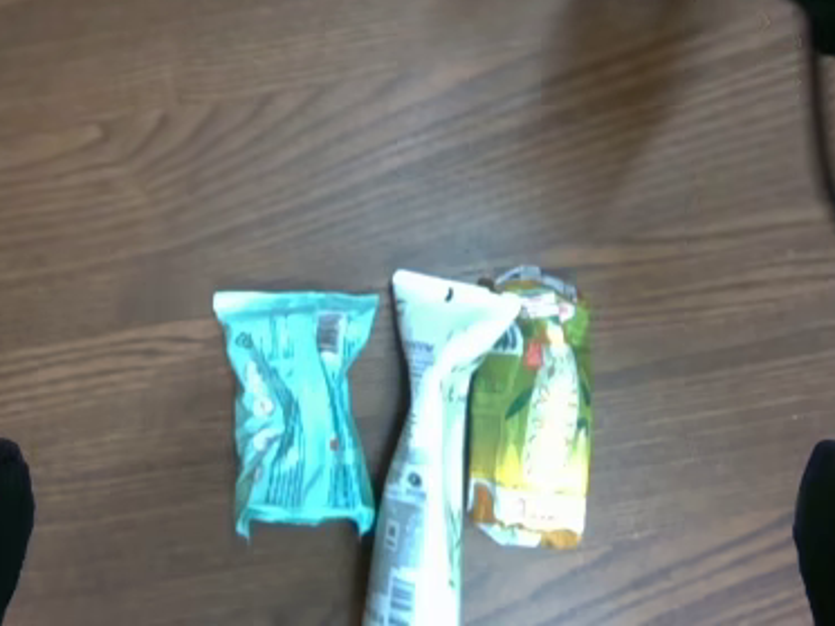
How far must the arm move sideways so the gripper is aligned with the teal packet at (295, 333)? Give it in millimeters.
54mm left
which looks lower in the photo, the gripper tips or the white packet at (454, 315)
The gripper tips
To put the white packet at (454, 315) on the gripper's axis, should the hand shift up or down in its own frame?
Down
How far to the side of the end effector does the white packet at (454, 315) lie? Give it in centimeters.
2.7cm right
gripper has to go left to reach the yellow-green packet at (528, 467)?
No
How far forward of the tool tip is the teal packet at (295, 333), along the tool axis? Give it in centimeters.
Approx. 24.5cm
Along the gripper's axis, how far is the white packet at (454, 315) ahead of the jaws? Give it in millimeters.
Approx. 238mm
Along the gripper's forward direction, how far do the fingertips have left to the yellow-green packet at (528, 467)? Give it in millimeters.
Approx. 199mm
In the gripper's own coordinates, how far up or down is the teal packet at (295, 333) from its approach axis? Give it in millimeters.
145mm down
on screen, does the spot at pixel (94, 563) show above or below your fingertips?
Below
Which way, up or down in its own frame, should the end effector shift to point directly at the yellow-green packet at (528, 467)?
Down
